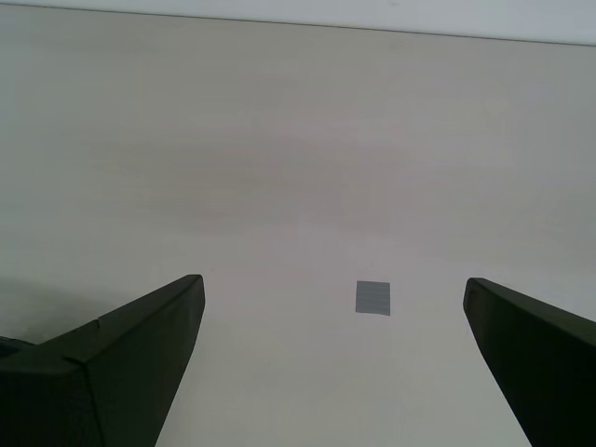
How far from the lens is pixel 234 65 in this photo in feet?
1.243

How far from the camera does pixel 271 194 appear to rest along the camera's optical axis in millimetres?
322

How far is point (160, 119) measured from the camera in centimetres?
35.5

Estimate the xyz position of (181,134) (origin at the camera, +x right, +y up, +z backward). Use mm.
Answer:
(-119, 88, -348)

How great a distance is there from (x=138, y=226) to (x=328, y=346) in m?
0.190

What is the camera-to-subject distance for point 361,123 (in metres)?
0.348

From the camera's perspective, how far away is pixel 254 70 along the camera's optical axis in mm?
376

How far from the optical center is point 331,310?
0.283 meters

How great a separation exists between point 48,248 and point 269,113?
23.1cm

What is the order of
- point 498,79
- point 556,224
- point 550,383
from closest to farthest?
1. point 550,383
2. point 556,224
3. point 498,79

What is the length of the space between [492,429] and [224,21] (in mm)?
463

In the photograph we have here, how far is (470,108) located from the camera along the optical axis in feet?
1.151

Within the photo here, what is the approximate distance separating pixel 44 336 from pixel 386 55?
0.409 meters

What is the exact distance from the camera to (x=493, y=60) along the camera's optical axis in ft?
1.226

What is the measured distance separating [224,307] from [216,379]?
5.3 centimetres

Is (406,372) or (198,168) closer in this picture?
(406,372)

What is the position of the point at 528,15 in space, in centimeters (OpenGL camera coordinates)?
(22.8, 21.3, -36.2)

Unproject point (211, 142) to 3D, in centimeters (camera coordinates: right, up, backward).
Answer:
(-8.8, 8.0, -34.4)

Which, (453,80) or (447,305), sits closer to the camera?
(447,305)

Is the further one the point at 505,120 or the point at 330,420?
the point at 505,120

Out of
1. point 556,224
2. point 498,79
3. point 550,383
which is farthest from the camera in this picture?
point 498,79

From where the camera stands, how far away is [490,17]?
1.209ft

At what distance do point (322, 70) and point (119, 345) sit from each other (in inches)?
14.30
